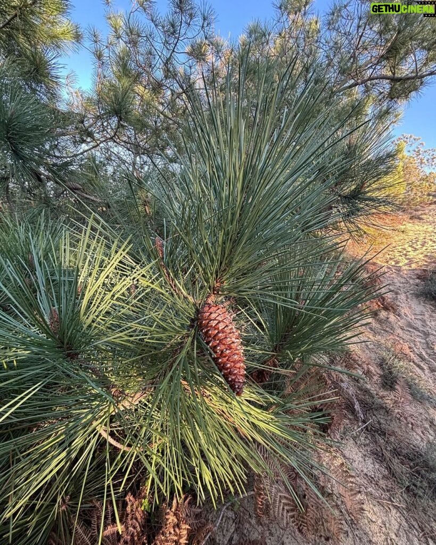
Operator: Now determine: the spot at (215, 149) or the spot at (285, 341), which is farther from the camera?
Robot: The more distant is the spot at (285, 341).
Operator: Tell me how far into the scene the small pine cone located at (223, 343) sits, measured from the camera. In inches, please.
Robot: It's 16.8 in away.
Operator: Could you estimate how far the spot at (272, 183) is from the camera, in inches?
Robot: About 16.4 in from the camera.
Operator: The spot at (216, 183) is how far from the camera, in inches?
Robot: Looks like 17.2 in.
